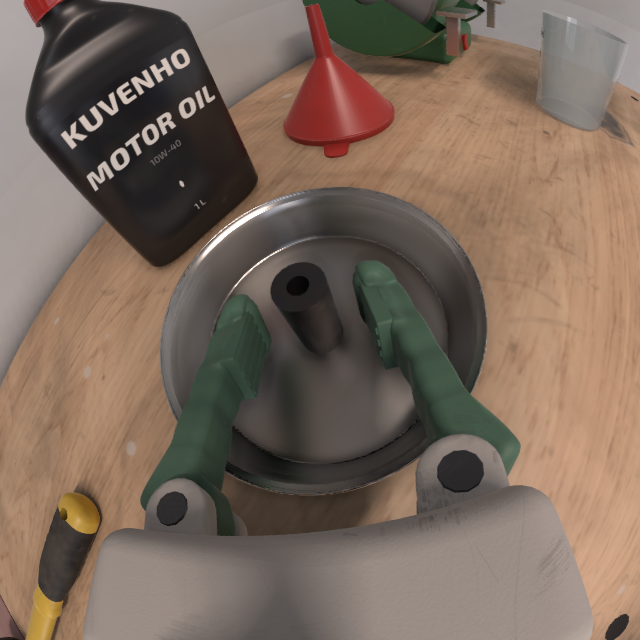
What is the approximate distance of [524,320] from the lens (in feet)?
0.477

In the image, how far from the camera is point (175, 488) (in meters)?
0.062

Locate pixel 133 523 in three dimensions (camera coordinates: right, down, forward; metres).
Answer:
(-0.115, 0.126, 0.138)

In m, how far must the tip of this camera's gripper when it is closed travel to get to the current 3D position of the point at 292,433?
0.058

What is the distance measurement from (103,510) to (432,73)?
56.4cm

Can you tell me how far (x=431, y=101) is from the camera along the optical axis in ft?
0.858

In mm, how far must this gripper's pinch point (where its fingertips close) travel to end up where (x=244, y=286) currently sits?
61

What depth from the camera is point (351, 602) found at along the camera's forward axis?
2.8cm

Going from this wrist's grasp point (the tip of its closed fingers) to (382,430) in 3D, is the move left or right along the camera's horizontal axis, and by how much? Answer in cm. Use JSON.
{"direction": "right", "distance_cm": 3.2}

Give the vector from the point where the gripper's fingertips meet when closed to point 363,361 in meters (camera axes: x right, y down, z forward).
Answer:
(0.025, 0.025, 0.009)

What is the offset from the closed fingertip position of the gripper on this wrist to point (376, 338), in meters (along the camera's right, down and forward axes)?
(0.024, 0.011, -0.033)

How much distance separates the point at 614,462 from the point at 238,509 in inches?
7.96

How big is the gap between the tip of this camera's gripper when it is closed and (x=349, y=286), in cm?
3.7

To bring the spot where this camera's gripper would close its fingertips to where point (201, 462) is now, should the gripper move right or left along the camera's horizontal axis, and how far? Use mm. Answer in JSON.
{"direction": "left", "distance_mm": 28}

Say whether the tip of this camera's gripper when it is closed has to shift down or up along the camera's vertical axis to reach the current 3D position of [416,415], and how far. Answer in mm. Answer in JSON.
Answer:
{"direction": "down", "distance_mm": 47}

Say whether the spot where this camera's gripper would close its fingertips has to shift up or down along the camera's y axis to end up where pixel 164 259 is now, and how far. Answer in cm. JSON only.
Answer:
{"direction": "up", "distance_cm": 4.1}

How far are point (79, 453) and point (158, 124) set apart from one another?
0.234m

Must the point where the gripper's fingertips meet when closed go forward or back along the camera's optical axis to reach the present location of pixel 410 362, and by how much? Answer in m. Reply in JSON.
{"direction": "back", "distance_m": 0.052}

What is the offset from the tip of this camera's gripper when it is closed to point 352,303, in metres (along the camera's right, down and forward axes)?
(0.022, -0.003, 0.024)

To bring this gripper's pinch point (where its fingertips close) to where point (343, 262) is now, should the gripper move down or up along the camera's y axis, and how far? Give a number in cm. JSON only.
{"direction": "up", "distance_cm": 2.7}
